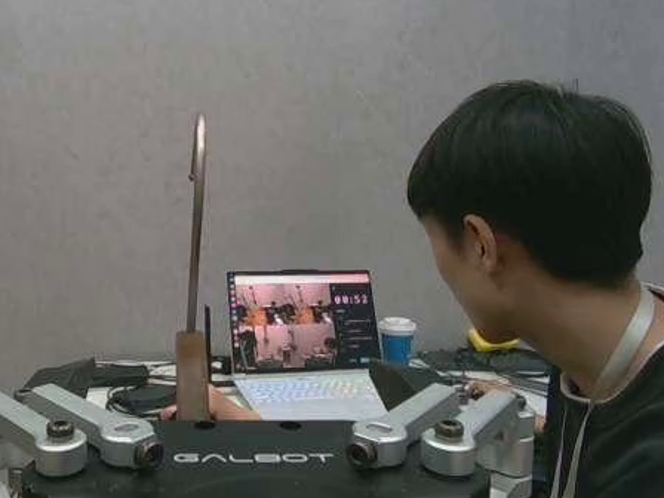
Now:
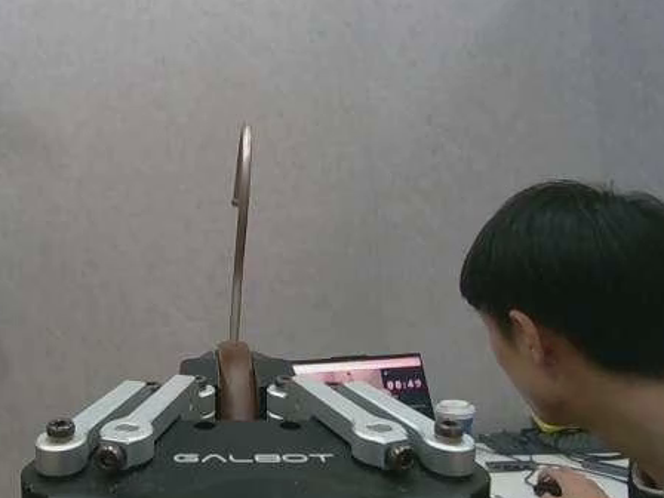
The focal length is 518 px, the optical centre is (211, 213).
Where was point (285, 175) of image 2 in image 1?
[249, 84]
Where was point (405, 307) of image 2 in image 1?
[359, 225]
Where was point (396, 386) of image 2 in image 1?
[343, 300]
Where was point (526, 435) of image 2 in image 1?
[462, 353]
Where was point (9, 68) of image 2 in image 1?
out of view
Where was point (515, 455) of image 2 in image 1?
[448, 371]
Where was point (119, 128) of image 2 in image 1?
[76, 21]
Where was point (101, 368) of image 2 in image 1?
[50, 270]
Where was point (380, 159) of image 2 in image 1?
[347, 74]
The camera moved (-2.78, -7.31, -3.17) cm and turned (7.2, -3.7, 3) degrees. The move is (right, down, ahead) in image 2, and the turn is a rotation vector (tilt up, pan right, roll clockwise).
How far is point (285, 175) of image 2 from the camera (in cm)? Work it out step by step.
Match in image 1: (249, 84)
Lens distortion: small
Corrected for the turn = (249, 84) rotated by (-7.2, 3.7, -3) degrees = (277, 148)
Parallax in y = 148 − 175 = -27 px
Pixels from centre = 148 − 213 = -65 px
Depth = (focal length × move down − pixels from centre × move ahead) ÷ parallax = (518 × (-7.31) − (-65) × (-3.17)) ÷ (-27) = (-3786.58 − 206.05) ÷ (-27) = -3992.63 ÷ (-27) = 147.9 cm
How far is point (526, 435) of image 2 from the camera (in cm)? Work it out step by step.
Match in image 1: (462, 353)
Lens distortion: too large to triangulate
Depth by eye ≈ 130.5 cm
